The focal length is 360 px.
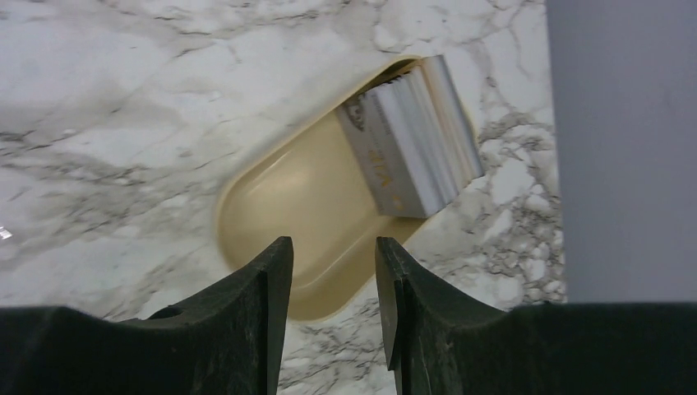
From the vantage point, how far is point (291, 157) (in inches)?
9.40

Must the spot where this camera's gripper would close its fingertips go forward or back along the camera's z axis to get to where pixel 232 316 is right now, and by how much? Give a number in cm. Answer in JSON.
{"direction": "back", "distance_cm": 7.7}

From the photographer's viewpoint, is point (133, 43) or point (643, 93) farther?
point (643, 93)

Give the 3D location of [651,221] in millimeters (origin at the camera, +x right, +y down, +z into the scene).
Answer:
(284, 21, 333)

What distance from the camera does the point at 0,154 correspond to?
176mm

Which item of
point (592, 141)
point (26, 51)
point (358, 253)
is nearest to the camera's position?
point (26, 51)

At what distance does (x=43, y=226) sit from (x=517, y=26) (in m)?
0.40

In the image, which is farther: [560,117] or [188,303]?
[560,117]

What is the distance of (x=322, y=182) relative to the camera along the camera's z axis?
0.821 ft

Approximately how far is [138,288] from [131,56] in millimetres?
132

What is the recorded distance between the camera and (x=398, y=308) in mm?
94

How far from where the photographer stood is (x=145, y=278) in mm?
207

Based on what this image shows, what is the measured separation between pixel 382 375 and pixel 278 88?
23.0cm

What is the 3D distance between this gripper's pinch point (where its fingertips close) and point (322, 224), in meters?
0.10

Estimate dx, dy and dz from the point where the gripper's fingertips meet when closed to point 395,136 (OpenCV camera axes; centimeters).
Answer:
(3.4, -5.7, 6.7)

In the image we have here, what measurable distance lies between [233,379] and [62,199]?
0.18m

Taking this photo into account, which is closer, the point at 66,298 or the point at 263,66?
the point at 66,298

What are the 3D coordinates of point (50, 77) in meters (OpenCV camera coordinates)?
(-0.157, -0.064, 0.183)

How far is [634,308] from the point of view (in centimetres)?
3.4

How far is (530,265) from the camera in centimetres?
35.6

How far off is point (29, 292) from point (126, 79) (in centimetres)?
12.4

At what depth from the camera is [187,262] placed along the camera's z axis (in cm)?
21.6

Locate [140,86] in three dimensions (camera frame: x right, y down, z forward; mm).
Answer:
(-120, -65, 202)

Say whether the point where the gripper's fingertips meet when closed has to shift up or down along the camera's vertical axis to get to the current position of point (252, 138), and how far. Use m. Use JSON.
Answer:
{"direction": "up", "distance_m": 0.058}

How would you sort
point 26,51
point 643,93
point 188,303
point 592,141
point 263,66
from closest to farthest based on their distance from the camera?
point 188,303, point 26,51, point 263,66, point 643,93, point 592,141

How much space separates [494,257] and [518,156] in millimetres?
100

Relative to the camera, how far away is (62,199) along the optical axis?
18.8cm
